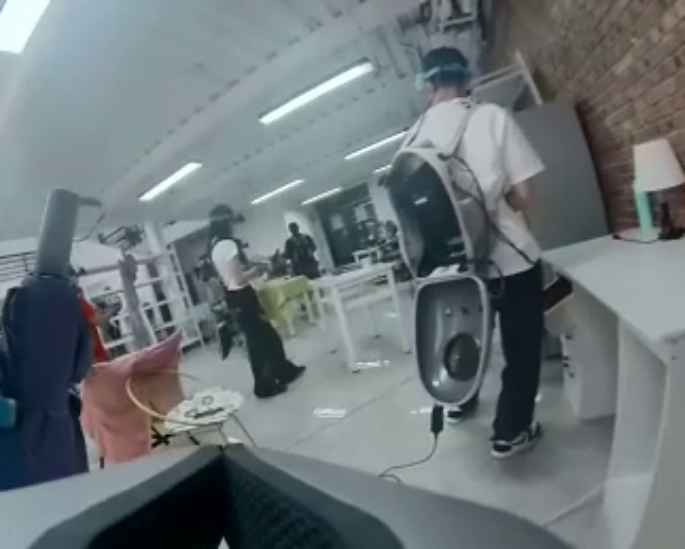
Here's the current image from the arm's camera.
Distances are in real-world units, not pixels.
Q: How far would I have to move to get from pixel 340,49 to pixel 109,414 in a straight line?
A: 3.48 m
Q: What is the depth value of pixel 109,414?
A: 1.21 m
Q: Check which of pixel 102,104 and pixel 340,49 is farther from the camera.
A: pixel 340,49
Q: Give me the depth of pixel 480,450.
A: 1.43 m
